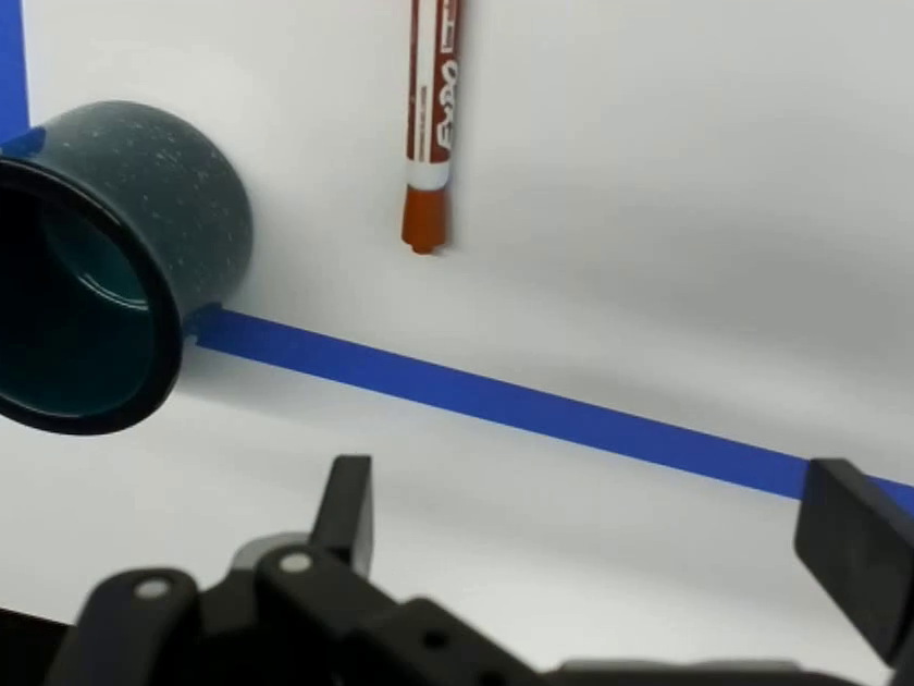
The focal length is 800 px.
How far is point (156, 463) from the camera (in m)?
0.429
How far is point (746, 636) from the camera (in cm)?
44.2
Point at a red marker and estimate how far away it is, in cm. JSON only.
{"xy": [433, 34], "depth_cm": 27.0}
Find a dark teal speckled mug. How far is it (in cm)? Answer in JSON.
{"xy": [65, 237], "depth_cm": 34.1}
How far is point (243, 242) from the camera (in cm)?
32.8
